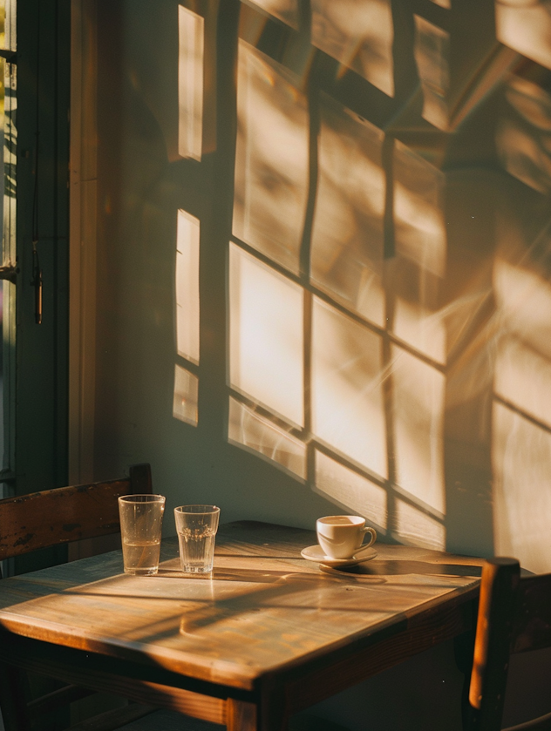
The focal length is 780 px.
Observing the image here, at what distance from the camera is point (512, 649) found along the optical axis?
40.3 inches

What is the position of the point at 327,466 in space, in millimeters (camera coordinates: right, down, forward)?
(127, 247, 1904)

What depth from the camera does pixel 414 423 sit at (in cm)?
176

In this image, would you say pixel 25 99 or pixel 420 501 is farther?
pixel 25 99

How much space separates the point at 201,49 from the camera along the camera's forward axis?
2106 mm

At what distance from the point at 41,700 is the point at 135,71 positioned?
1679 millimetres

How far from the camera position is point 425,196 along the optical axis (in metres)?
1.74

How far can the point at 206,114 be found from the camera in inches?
82.8

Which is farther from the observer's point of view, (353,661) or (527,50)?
(527,50)

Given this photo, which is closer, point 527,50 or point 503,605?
point 503,605

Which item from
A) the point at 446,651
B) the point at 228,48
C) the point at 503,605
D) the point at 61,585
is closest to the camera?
the point at 503,605

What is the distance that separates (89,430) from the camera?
7.63 ft

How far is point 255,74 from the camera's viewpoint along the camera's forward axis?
6.58ft

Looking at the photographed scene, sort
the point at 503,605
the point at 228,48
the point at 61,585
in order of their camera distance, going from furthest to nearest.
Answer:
the point at 228,48 → the point at 61,585 → the point at 503,605

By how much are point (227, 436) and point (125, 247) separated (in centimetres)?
66

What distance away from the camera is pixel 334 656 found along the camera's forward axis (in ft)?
3.56

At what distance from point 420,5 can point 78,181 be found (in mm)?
1080

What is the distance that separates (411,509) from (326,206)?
746 millimetres

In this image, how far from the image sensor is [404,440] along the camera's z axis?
1777 millimetres

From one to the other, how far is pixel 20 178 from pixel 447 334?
123 cm

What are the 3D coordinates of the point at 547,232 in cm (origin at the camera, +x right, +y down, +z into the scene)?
(55, -27, 157)

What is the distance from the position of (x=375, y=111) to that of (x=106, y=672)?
51.9 inches

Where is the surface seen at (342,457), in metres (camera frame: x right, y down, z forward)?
(0.16, 0.22, 1.88)
